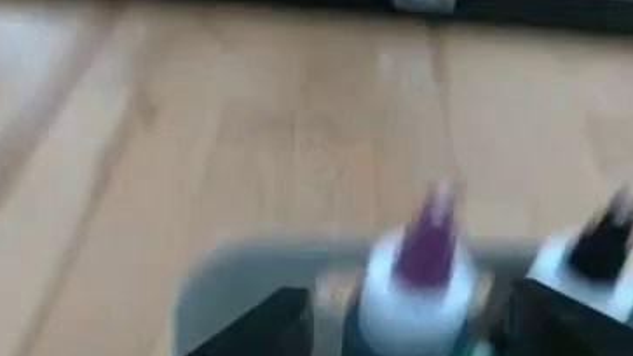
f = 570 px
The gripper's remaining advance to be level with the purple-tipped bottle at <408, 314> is 0.7in.
